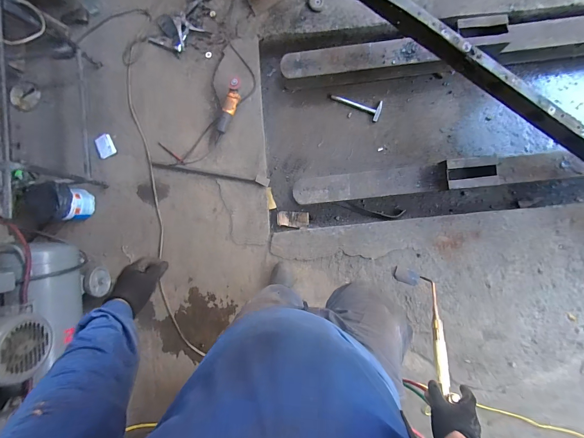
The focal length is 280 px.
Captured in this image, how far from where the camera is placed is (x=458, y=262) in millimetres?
1380

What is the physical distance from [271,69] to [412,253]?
1.238m

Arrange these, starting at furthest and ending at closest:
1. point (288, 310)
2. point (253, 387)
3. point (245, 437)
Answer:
point (288, 310)
point (253, 387)
point (245, 437)

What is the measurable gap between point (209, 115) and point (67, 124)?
0.681 m

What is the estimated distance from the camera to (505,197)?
1452 millimetres

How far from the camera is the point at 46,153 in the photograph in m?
1.594

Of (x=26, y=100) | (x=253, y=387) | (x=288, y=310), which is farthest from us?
(x=26, y=100)

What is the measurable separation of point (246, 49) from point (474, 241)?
1521 millimetres

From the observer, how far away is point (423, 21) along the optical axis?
43.95 inches

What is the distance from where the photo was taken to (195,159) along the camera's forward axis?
4.747 feet

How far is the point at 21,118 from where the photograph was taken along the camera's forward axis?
145.9cm

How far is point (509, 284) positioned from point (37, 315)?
81.76 inches

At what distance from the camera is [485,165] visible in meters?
1.272

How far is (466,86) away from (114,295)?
6.003 ft

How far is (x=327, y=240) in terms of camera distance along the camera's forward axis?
55.28 inches

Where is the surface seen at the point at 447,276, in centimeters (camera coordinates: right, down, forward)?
(77.2, 28.4, 138.1)

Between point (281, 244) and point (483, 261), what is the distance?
3.282ft

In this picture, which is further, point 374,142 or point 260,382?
point 374,142

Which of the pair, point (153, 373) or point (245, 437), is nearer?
point (245, 437)

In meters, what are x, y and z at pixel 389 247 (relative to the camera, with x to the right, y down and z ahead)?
(0.485, 0.142, 1.387)

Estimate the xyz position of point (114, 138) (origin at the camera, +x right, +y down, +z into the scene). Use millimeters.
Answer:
(-929, -422, 1458)

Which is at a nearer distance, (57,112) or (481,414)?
(481,414)

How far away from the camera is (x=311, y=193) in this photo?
138.1cm
